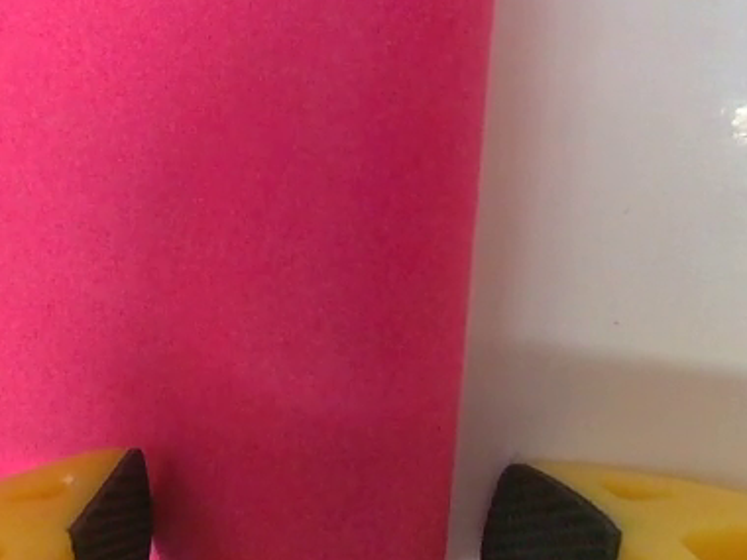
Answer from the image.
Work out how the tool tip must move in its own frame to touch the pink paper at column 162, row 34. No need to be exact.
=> 19 mm left, 52 mm up, 11 mm forward.
